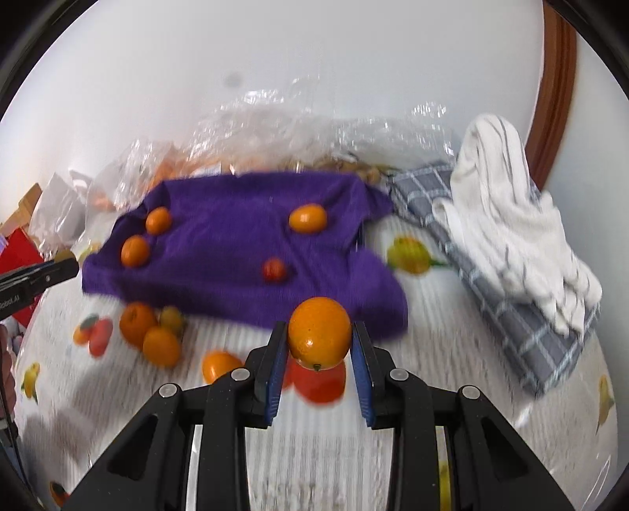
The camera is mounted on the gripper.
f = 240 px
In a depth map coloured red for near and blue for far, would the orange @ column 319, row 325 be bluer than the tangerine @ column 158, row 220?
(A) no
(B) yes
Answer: (A)
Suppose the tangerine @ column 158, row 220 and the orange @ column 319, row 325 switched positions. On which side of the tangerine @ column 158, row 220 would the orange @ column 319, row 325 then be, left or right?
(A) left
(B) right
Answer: (A)
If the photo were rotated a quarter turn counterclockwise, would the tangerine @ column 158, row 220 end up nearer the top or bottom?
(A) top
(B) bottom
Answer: (B)
